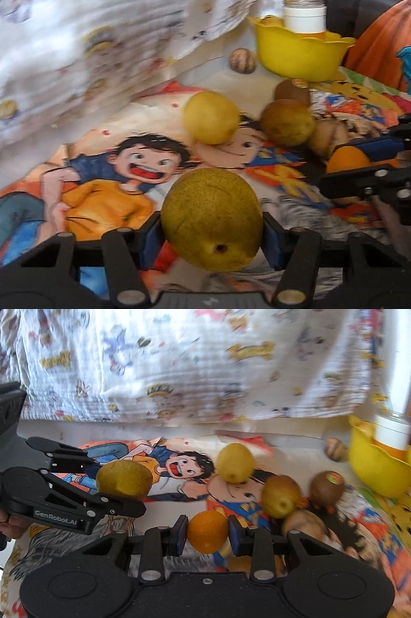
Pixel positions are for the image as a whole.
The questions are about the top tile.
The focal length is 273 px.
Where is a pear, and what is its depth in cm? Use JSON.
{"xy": [211, 220], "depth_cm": 11.3}
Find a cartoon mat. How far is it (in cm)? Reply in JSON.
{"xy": [105, 190], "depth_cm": 21.2}
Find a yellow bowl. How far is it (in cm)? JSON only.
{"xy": [300, 57], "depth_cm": 44.3}
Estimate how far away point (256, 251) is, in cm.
12.5
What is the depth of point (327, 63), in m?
0.45
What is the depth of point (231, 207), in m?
0.12
